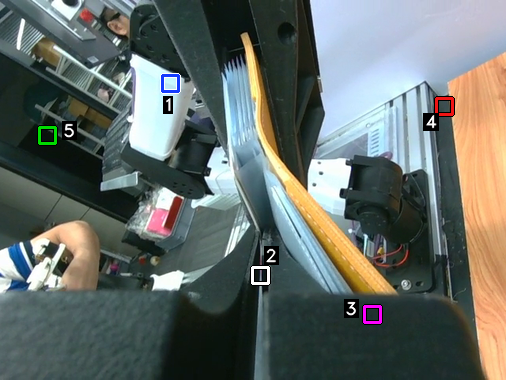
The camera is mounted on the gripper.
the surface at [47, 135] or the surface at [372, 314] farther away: The surface at [47, 135]
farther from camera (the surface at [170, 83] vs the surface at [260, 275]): The surface at [170, 83]
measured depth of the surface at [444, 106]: 57.9 cm
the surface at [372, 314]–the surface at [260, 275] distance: 6.8 cm
